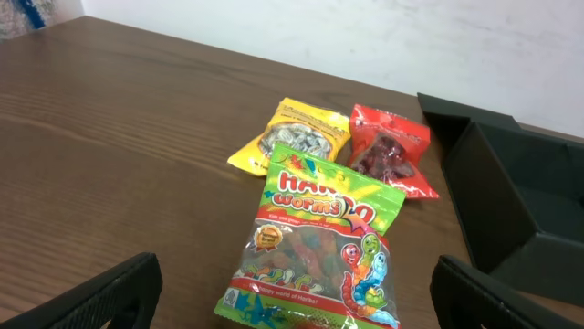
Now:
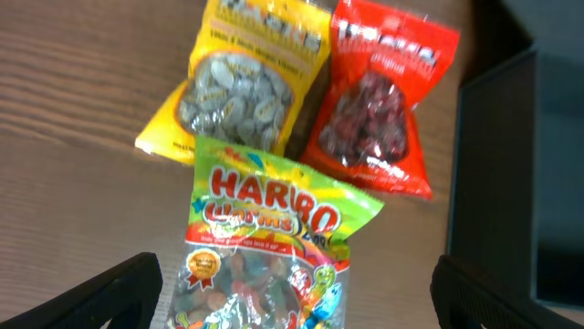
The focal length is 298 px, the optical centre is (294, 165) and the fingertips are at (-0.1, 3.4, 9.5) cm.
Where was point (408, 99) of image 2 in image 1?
[407, 151]
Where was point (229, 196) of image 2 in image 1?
[292, 189]
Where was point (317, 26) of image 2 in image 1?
[341, 122]
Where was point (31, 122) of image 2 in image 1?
[159, 151]
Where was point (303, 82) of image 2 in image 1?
[337, 142]
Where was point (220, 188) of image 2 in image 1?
[285, 184]
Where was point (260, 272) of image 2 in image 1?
[316, 243]
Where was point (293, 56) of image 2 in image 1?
[329, 130]
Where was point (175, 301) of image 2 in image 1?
[244, 260]
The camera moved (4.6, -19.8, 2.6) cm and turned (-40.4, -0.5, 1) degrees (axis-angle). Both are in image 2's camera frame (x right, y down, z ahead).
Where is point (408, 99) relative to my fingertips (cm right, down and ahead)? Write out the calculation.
Match in image 1: (407, 151)
Lens distortion: small
With the camera's turn undone = (407, 151) rotated by (40.4, 0.5, -1) degrees = (450, -118)
Disparity in y = -118 - 99 = -217 px
Pixels from centre = -118 - 165 = -283 px
Depth = (focal length · move down - pixels from centre · move ahead) / disparity = (298 · (-19.8) - (-283) · 2.6) / (-217) = (-5900.4 - (-735.8)) / (-217) = -5164.6 / (-217) = 23.8 cm
Right of the camera = (x - centre x) · depth / focal length = (408 - 294) · 23.8 / 298 = 9.1 cm
Down from the camera = (y - centre y) · depth / focal length = (99 - 165) · 23.8 / 298 = -5.3 cm
From the fingertips = (right, down, depth) - fingertips = (9.1, -5.3, 23.8) - (-0.1, 3.4, 9.5) = (9.2, -8.7, 14.3) cm
Between the fingers? no
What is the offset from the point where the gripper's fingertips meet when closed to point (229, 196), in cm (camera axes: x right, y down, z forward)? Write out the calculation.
Match in image 1: (292, 189)
Lens distortion: small
With the camera's turn undone = (292, 189) rotated by (40.4, 0.5, -1) degrees = (293, -50)
Disparity in y = -50 - 196 = -246 px
Pixels from centre = -50 - 165 = -215 px
Depth = (focal length · move down - pixels from centre · move ahead) / disparity = (298 · (-19.8) - (-215) · 2.6) / (-246) = (-5900.4 - (-559)) / (-246) = -5341.4 / (-246) = 21.7 cm
Right of the camera = (x - centre x) · depth / focal length = (229 - 294) · 21.7 / 298 = -4.7 cm
Down from the camera = (y - centre y) · depth / focal length = (196 - 165) · 21.7 / 298 = 2.3 cm
From the fingertips = (right, down, depth) - fingertips = (-4.7, 2.3, 21.7) - (-0.1, 3.4, 9.5) = (-4.6, -1.1, 12.2) cm
Between the fingers? no
